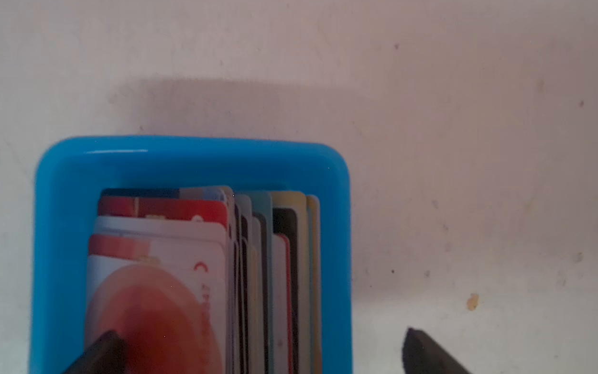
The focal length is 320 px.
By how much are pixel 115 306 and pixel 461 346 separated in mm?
153

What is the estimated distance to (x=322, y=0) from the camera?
0.497 ft

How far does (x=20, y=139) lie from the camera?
0.12 m

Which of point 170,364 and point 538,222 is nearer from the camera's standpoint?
point 170,364

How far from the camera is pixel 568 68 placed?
0.613ft

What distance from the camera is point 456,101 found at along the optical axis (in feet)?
0.55

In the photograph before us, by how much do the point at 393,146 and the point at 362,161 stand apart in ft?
0.06

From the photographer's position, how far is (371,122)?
0.16 m

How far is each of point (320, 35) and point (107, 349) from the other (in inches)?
5.57

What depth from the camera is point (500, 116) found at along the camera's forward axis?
17.5cm

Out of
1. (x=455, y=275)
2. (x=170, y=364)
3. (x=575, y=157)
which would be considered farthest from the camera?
(x=575, y=157)

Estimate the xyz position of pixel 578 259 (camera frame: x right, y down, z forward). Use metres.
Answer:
(0.139, 0.033, 0.184)

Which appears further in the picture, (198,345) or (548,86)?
(548,86)

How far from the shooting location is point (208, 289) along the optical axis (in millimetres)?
86

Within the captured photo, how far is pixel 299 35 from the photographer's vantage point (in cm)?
14.8

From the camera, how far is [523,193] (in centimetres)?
17.7

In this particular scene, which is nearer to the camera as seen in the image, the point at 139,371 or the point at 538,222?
the point at 139,371

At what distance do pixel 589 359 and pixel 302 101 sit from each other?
0.611 ft

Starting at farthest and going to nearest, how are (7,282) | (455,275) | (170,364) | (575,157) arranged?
(575,157) > (455,275) > (7,282) > (170,364)

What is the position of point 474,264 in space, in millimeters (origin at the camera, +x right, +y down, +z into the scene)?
(83, 34, 169)

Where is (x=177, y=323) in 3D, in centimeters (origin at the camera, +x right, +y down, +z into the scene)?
(-3.3, 3.4, 8.5)

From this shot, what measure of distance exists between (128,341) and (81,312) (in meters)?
0.02

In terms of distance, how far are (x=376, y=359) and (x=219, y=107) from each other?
127 millimetres
